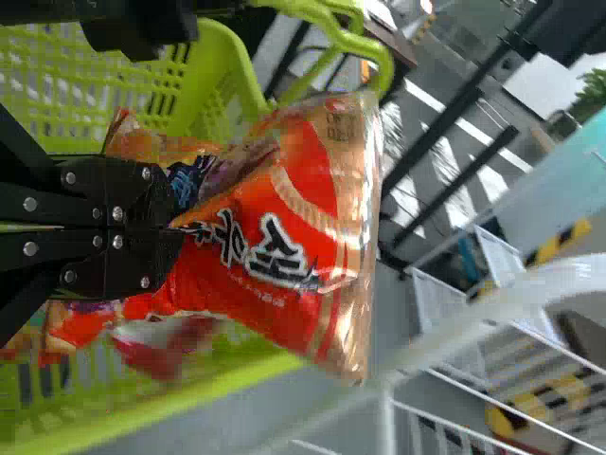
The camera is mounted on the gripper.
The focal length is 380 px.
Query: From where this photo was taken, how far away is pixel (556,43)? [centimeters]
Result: It's roughly 140.7 centimeters from the lens.
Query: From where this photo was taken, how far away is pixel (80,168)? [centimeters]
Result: It's roughly 11.7 centimeters from the lens.
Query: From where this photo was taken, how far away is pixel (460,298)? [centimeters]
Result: It's roughly 204.7 centimeters from the lens.
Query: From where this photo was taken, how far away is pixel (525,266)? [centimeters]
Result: It's roughly 187.4 centimeters from the lens.
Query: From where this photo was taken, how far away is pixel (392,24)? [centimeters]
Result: It's roughly 124.4 centimeters from the lens.
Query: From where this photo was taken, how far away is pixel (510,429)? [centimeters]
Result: It's roughly 160.6 centimeters from the lens.
